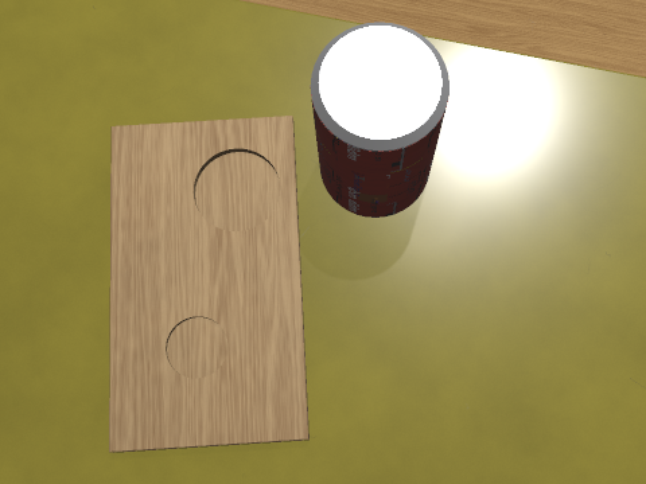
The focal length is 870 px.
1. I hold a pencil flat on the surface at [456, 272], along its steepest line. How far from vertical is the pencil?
about 90°
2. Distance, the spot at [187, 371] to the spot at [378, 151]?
about 178 millimeters
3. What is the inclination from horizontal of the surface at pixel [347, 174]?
about 90°
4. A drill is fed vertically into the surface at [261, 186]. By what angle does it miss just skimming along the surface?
about 90°
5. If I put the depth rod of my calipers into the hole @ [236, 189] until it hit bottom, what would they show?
about 6 millimeters
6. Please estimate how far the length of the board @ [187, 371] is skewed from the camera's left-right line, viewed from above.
about 87°
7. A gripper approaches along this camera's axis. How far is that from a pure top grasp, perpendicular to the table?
about 14°
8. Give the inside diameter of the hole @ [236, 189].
about 51 millimeters
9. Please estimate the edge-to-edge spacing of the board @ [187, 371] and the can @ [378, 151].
about 15 millimeters
